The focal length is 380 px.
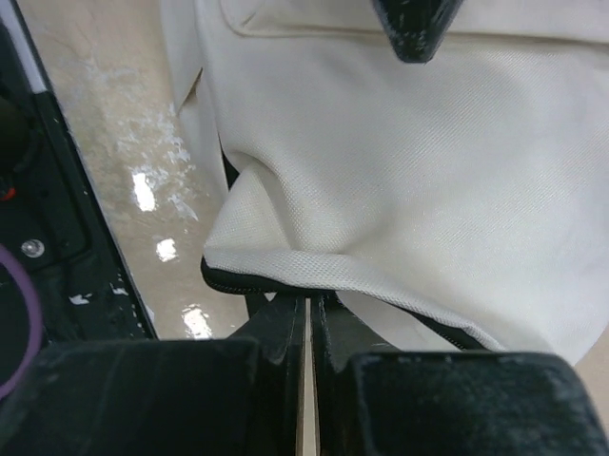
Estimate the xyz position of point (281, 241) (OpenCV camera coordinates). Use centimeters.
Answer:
(-1.1, 0.3, 13.4)

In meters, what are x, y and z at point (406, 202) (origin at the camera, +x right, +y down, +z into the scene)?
(0.039, -0.013, 0.155)

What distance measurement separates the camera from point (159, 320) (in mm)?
284

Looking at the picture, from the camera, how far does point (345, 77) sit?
0.533 feet

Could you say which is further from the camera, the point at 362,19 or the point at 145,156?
the point at 145,156

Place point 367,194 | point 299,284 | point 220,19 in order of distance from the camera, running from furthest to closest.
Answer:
point 220,19 → point 367,194 → point 299,284

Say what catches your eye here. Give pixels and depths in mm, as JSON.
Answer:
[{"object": "cream cloth", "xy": [409, 190], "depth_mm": 154}]

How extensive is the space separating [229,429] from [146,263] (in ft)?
0.934

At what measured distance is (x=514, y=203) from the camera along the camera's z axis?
6.67 inches

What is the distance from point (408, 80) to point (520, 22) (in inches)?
2.33

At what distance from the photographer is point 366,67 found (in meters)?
0.162

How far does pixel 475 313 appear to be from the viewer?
0.166m

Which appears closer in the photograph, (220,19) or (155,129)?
(220,19)

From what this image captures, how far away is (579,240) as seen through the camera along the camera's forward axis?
0.597 feet

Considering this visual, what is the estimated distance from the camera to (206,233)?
29.6 cm

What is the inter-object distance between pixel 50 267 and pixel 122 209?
0.065 meters

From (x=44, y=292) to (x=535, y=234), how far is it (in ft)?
1.047

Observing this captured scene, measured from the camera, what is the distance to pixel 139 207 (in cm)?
29.2
